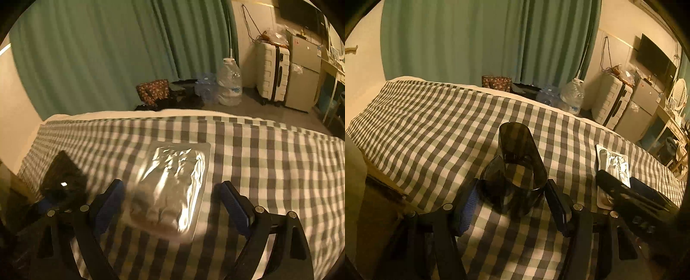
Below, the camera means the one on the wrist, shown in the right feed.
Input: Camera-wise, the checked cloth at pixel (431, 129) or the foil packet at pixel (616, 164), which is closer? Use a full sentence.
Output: Of the checked cloth at pixel (431, 129) and the foil packet at pixel (616, 164), the one in front from the camera's view is the foil packet.
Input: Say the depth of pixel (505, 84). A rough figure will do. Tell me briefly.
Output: Looking through the camera, pixel (505, 84) is about 132 centimetres away.
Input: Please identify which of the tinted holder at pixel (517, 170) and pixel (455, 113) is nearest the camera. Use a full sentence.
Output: Between the tinted holder at pixel (517, 170) and pixel (455, 113), the one more in the foreground is the tinted holder at pixel (517, 170).
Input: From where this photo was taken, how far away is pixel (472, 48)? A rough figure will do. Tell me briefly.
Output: Measured from the camera, pixel (472, 48) is 75 centimetres away.
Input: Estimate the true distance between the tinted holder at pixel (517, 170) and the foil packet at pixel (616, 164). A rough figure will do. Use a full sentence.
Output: The foil packet at pixel (616, 164) lies at a distance from the tinted holder at pixel (517, 170) of about 14 centimetres.
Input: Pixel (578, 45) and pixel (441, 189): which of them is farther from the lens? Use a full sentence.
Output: Depth comparison of pixel (578, 45) and pixel (441, 189): the farther is pixel (578, 45).
